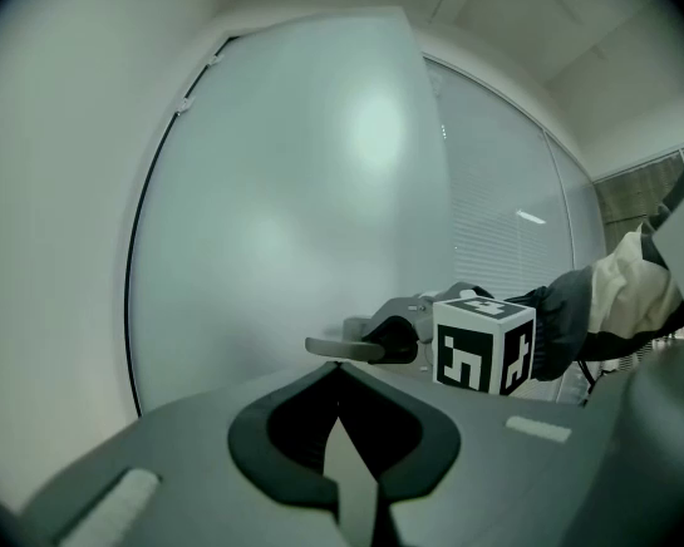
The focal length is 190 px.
From the viewpoint of this photo, the surface at <412, 171> is 0.539 m away.
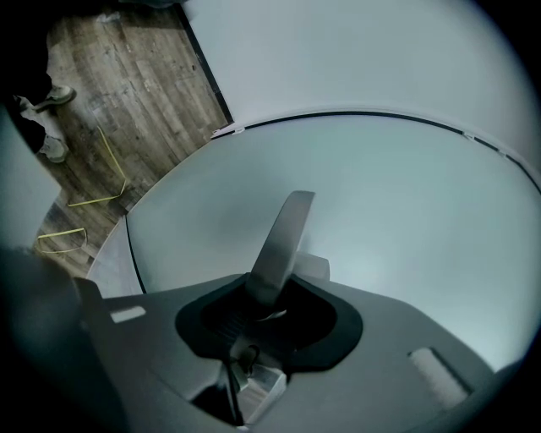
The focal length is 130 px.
From the viewpoint of this photo, the surface at <285, 97> is 0.585 m away.
